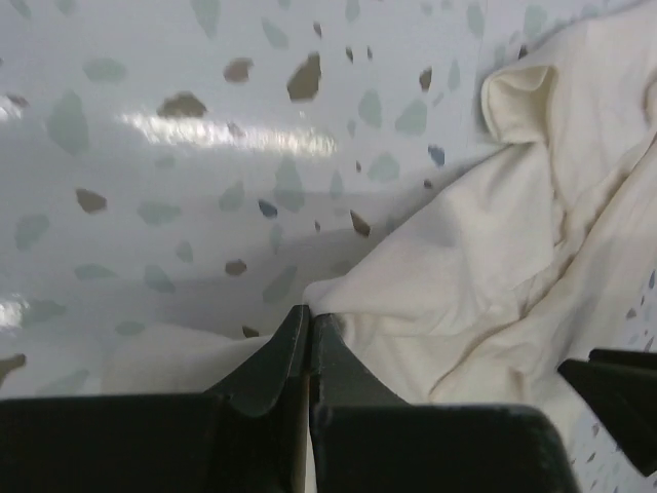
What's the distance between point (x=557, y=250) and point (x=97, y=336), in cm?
31.3 centimetres
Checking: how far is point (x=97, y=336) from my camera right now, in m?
0.166 metres
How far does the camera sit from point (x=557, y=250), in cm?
31.2 centimetres
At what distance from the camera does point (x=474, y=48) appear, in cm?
23.2 centimetres
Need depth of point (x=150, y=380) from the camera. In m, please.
0.166 metres
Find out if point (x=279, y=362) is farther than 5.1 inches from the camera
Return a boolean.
False
